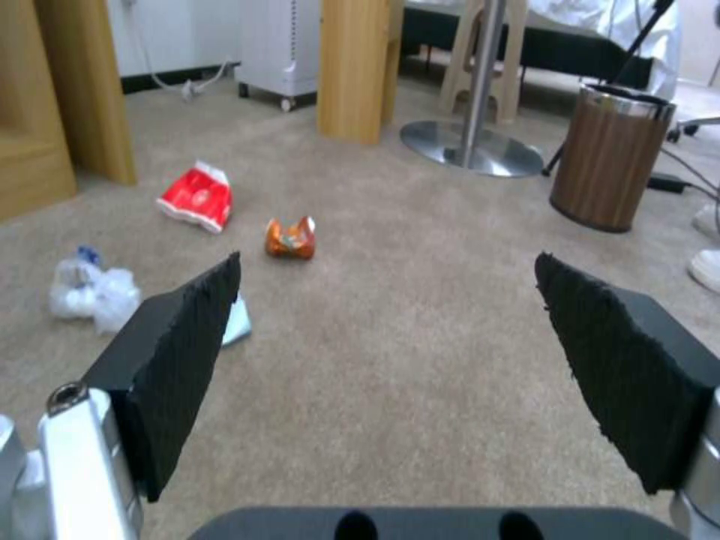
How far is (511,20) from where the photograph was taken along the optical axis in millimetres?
1639

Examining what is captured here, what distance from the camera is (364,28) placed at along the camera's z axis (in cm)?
116.1

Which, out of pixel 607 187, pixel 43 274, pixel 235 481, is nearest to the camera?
pixel 235 481

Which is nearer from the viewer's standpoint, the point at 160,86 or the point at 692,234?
the point at 692,234

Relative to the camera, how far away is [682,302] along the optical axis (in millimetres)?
741

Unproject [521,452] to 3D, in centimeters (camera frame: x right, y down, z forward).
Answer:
(19.7, 17.1, 44.2)

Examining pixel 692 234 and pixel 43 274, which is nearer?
pixel 43 274

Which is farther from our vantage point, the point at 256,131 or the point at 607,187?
the point at 256,131

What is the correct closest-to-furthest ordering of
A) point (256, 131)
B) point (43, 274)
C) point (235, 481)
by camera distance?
point (235, 481) < point (43, 274) < point (256, 131)

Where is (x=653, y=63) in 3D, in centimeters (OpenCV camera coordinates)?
(135.8, -70.7, 167.7)

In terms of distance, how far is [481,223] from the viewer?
2.981 ft

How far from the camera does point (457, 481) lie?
40.8 cm

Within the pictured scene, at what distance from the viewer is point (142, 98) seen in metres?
1.432

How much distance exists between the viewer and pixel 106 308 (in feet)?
1.628

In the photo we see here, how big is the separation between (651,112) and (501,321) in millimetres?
613

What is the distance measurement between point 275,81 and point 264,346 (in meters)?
1.174

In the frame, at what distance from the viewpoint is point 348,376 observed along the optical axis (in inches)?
19.78

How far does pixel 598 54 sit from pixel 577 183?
1.435m

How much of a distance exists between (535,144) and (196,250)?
1427mm

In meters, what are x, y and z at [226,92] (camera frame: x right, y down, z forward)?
(-0.606, -0.590, 1.640)

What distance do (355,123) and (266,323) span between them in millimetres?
846

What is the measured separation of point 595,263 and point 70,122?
1248 millimetres

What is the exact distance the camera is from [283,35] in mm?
1396
